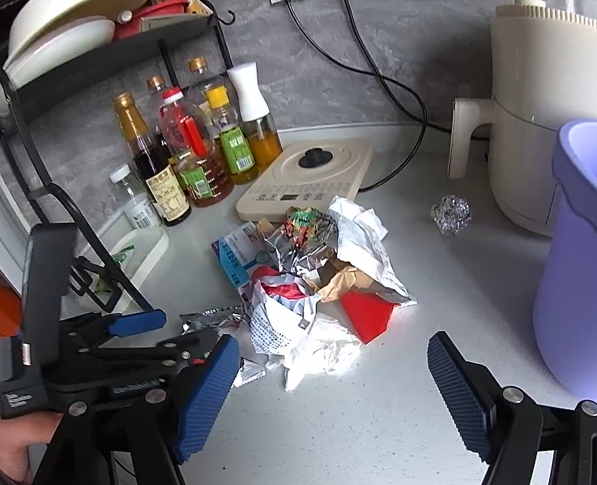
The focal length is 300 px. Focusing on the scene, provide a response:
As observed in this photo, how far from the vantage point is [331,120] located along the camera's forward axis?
0.520 meters

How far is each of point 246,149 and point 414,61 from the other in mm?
325

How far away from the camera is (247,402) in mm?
230

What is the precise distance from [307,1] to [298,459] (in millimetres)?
593

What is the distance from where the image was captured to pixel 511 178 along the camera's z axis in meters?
0.267

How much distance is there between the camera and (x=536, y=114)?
193mm

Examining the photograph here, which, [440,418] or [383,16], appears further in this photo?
[383,16]

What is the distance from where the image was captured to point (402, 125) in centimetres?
46.2

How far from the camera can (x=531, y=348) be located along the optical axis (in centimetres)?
18.5

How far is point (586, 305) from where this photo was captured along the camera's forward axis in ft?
0.354

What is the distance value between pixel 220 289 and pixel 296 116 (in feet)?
1.199

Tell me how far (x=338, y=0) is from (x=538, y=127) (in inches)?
14.17

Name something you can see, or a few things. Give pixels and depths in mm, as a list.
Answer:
- small foil ball [451, 214]: 288 mm

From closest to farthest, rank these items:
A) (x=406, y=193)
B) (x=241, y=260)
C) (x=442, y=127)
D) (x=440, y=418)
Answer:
(x=440, y=418), (x=241, y=260), (x=406, y=193), (x=442, y=127)

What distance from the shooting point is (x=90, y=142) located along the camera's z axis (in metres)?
0.423

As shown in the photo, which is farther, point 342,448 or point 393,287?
point 393,287

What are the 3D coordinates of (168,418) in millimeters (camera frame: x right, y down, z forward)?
(-35, 45, 63)

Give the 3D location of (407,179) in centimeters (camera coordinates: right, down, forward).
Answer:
(16.0, -9.5, 41.7)
